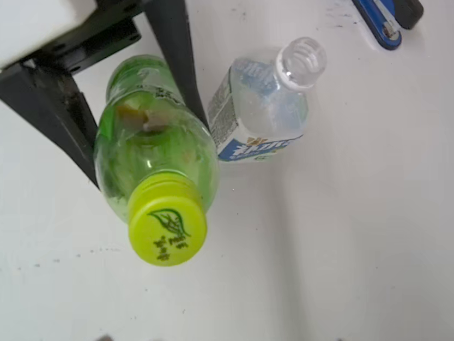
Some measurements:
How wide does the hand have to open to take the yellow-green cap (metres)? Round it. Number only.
0.03
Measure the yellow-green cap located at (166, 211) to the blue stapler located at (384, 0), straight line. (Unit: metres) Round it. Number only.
0.49
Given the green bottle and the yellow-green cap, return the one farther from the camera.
green bottle
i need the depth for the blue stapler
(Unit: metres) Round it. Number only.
0.50
